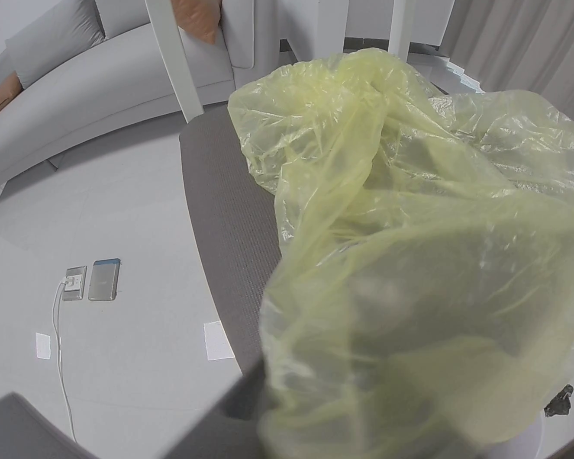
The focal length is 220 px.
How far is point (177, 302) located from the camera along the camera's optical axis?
580 mm

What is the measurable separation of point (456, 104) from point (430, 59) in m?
1.890

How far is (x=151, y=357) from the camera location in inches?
20.24

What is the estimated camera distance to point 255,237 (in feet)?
0.520

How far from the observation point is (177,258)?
639 mm

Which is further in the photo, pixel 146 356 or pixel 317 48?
pixel 317 48

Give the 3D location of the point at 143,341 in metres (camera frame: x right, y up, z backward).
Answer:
(-0.398, -0.307, -0.534)

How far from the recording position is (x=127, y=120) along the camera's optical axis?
75.9 centimetres

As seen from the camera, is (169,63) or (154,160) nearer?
(169,63)

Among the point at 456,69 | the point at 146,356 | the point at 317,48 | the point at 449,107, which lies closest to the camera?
the point at 449,107

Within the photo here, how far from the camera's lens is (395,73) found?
162 millimetres

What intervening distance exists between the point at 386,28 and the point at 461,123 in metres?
1.693

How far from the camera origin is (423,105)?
15.6 cm

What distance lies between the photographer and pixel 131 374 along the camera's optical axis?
0.492m

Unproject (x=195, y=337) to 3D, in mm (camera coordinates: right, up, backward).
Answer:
(-240, -278, -536)

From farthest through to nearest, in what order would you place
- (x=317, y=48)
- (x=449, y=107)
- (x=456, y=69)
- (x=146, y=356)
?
(x=456, y=69) > (x=317, y=48) > (x=146, y=356) > (x=449, y=107)

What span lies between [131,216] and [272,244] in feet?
2.585

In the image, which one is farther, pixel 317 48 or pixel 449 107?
pixel 317 48

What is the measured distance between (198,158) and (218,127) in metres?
0.046

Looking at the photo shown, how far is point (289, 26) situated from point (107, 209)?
4.514ft

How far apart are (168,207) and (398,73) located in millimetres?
761

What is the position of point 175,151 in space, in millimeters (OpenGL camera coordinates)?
(-469, 315, -856)

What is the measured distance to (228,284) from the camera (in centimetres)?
14.7
